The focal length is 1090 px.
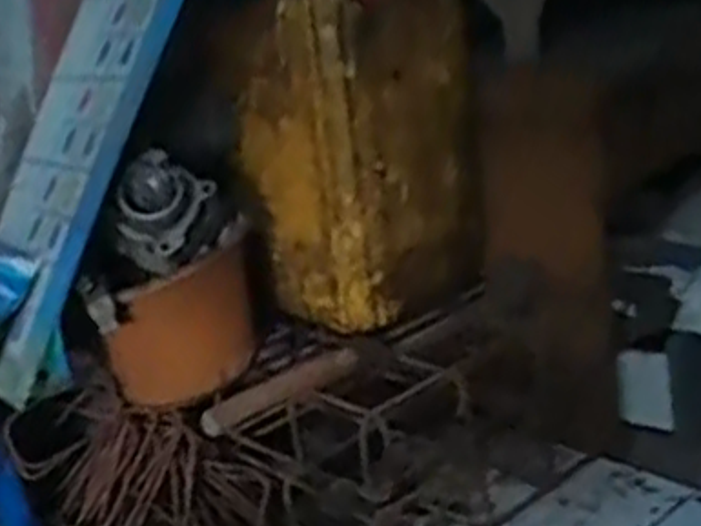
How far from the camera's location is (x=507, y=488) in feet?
3.995

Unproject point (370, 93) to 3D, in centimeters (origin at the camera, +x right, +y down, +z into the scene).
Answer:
(2.0, -17.0, 110.4)

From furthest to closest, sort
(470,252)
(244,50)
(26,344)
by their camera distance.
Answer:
(470,252) > (244,50) > (26,344)

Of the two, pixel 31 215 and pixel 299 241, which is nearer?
pixel 31 215

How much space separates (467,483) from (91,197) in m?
0.518

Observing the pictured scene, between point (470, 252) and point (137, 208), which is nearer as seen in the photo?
point (137, 208)

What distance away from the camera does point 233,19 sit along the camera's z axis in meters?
1.121

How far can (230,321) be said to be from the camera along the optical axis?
1.120 meters

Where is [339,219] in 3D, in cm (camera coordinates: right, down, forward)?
(-1.1, -4.5, 112.4)

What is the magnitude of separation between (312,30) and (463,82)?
0.191 m

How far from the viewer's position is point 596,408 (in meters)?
1.338

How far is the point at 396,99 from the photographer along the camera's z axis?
1110 millimetres

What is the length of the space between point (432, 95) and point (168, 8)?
29.0cm

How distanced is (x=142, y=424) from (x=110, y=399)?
0.054 metres

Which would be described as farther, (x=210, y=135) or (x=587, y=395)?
(x=587, y=395)

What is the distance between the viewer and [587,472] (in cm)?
128.5

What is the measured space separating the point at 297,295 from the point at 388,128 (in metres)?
0.234

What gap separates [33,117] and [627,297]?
2.583 ft

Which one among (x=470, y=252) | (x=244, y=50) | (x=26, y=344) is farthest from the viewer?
(x=470, y=252)

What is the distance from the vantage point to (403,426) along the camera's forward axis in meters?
1.139

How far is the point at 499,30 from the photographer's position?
3.932ft

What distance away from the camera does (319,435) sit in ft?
4.127

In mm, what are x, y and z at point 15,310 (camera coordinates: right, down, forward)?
(-302, 43, 971)
